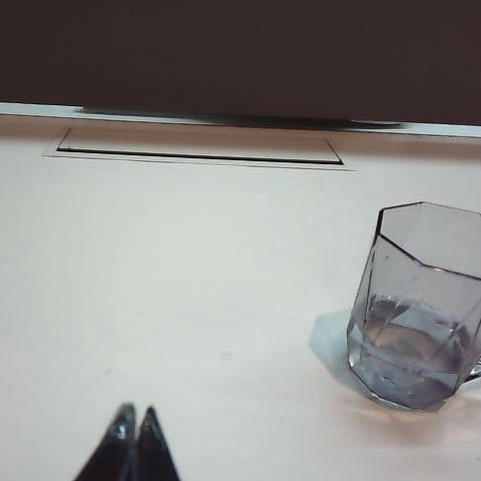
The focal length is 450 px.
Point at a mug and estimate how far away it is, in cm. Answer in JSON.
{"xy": [421, 330], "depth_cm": 23.9}
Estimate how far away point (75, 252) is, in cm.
40.3
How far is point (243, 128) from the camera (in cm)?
70.4
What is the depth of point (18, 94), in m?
0.68
